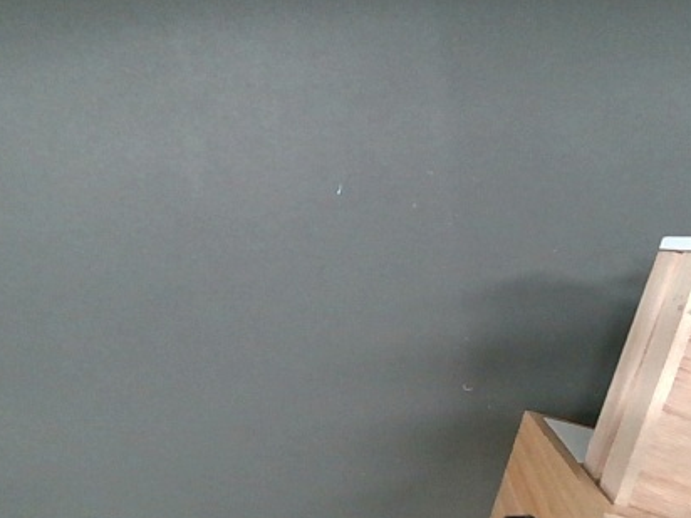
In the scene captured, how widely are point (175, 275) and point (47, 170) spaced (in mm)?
139

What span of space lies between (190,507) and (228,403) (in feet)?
0.356

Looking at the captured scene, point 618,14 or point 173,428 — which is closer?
point 618,14

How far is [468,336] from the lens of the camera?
1.842ft

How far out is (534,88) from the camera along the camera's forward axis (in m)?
0.542

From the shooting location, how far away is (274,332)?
0.568 metres

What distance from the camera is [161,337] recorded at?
0.572 m

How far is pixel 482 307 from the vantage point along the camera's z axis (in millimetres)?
559

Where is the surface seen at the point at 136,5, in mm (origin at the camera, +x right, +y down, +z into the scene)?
(-170, -205, 549)

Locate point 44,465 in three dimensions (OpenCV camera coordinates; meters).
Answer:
(-0.278, 0.191, 0.588)

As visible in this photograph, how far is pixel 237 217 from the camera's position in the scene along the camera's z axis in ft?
1.838

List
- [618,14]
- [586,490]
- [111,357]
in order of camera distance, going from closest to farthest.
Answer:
[586,490], [618,14], [111,357]

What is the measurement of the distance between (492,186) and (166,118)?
27.8 centimetres

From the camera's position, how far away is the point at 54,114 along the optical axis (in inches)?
22.02

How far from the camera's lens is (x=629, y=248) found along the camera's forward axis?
55.0 centimetres

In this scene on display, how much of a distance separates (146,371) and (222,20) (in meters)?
0.304

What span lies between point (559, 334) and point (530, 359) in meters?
0.033

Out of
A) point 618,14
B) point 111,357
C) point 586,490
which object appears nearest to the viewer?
point 586,490

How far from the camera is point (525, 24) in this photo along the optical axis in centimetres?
53.8

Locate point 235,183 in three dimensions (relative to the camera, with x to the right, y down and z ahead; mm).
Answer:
(-92, -63, 558)

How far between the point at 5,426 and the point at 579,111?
575mm

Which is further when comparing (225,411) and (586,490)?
(225,411)

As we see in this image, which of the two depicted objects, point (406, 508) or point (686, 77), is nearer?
point (686, 77)
